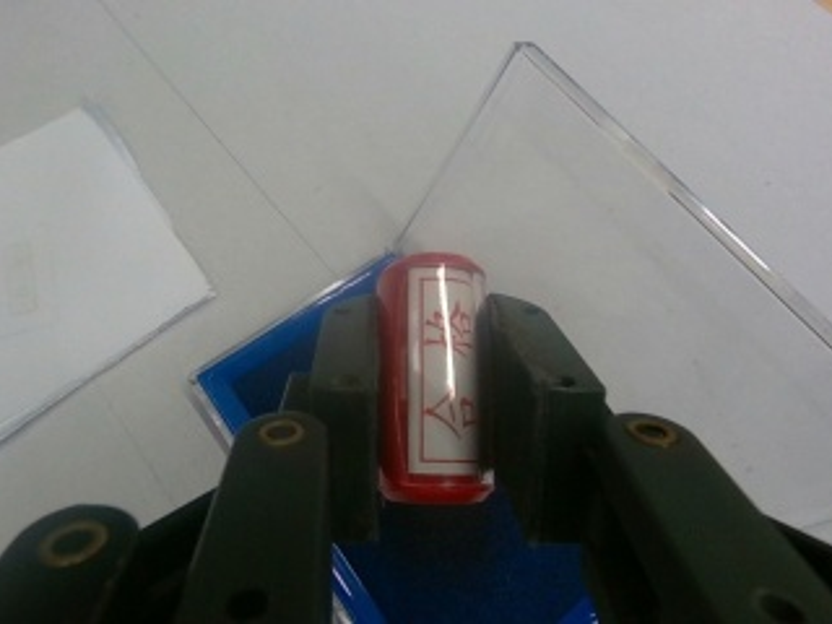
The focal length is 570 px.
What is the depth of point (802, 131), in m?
0.260
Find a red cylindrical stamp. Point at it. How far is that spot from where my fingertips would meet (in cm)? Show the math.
Where the fingertips would meet: at (426, 344), depth ≈ 11.2 cm
Red cylindrical stamp: at (432, 282), depth ≈ 9.5 cm
Ahead = object depth − fingertip depth = 9.5 − 11.2 = -1.7 cm
Right of the fingertips ≈ 0.0 cm
Down from the fingertips ≈ -1.1 cm
Total distance = √(ahead² + right² + down²) = √((-1.7)² + 0.0² + (-1.1)²) = 2.0 cm
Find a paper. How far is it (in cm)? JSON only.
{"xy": [16, 271], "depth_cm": 20.8}
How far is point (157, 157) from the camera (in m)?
0.233
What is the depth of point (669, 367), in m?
0.211
